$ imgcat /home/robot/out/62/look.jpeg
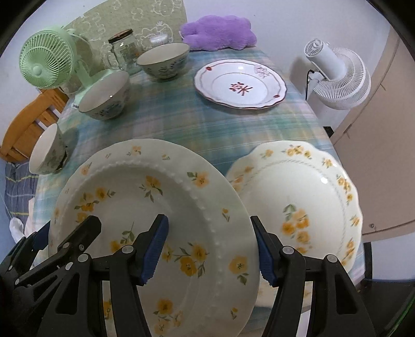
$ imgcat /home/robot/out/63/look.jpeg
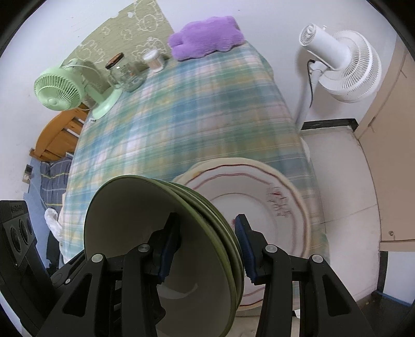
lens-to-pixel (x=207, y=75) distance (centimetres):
35
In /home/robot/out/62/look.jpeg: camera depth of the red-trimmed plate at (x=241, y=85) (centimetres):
28
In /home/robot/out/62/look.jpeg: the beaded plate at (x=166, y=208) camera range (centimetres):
12
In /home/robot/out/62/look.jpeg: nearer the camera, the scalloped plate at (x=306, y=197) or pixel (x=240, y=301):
pixel (x=240, y=301)
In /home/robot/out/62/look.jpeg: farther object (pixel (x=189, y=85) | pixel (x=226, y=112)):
pixel (x=189, y=85)
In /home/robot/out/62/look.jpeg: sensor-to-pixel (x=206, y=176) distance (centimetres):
11
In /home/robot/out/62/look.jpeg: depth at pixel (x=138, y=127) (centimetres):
27
